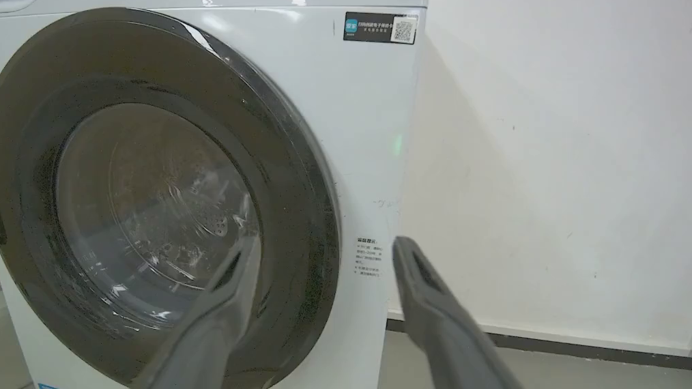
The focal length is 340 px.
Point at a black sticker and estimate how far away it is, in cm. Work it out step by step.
Pixel: (380, 28)
Edges: (344, 25), (416, 30)
Size in pixels = sqrt((416 - 344)^2 + (30 - 25)^2) = 72 px
True size ≈ 6.6 cm
Distance = focal length * true size / size in pixels = 340 * 6.6 / 72 = 31.2 cm
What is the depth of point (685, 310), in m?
0.824
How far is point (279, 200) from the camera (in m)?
0.349
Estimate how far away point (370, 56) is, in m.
0.315
